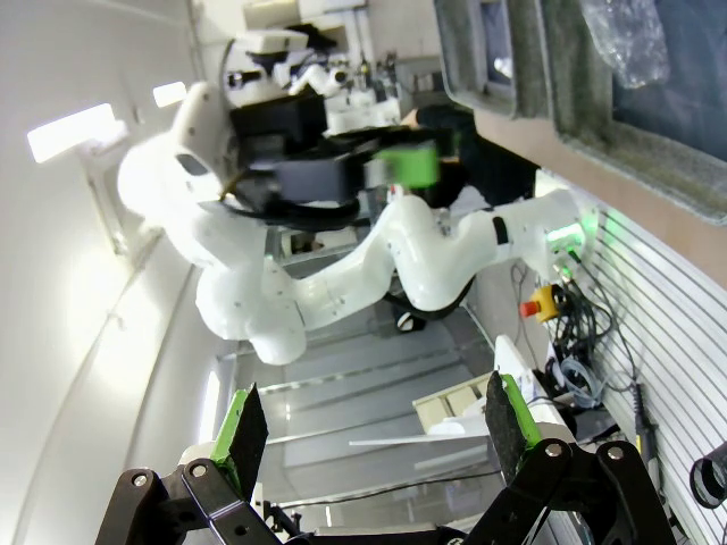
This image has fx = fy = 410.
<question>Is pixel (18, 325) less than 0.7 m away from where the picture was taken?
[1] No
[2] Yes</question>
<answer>1</answer>
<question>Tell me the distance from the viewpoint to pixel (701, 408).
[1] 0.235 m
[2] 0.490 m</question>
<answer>2</answer>
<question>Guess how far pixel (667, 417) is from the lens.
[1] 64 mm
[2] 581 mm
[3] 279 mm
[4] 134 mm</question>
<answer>2</answer>
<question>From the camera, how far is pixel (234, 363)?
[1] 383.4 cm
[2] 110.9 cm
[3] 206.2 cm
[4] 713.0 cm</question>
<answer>1</answer>
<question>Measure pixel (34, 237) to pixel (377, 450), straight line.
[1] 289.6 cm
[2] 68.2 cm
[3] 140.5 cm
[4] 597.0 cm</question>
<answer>1</answer>
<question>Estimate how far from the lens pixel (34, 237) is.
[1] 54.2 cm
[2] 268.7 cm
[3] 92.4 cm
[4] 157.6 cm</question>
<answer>4</answer>
